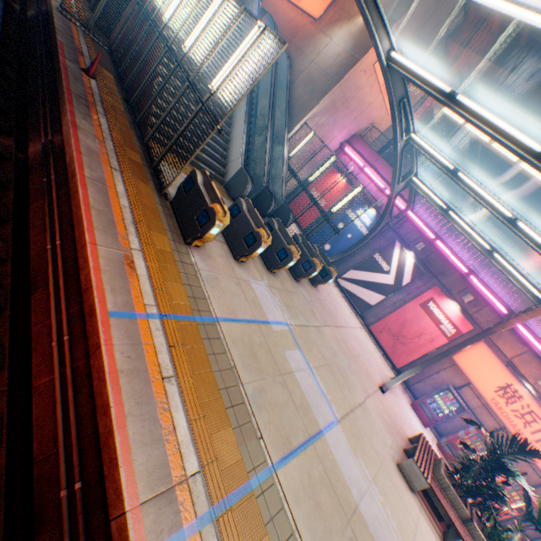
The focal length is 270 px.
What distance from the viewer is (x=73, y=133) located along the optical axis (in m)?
6.52

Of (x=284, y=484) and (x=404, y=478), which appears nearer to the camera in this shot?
(x=284, y=484)

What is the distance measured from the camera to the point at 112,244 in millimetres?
5219

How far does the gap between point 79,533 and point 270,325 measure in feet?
17.8

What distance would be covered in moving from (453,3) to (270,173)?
13393 mm

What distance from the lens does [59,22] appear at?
10.2 m

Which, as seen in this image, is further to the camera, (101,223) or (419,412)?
(419,412)

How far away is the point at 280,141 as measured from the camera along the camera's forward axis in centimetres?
1659

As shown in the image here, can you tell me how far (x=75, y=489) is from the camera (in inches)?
131

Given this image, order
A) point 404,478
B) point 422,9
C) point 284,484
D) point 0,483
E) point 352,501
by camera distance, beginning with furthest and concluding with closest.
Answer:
point 422,9
point 404,478
point 352,501
point 284,484
point 0,483

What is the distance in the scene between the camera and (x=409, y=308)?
15.1 meters

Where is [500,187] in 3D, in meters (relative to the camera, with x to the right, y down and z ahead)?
(26.26, -9.53, 30.95)

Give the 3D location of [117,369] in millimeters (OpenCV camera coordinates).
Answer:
(-2165, 1401, 3816)

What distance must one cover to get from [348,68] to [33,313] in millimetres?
18427

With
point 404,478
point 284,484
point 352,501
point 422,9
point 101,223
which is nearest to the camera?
point 284,484

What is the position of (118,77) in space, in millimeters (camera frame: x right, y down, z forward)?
(-6372, -8111, 11359)

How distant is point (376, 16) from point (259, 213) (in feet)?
28.3

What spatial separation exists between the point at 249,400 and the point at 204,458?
1.51m

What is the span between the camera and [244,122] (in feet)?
42.6

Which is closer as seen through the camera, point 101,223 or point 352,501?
point 101,223

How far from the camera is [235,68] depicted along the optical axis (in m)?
6.98

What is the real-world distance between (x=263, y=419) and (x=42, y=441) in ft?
11.2

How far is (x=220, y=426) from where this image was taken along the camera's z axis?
14.7 feet
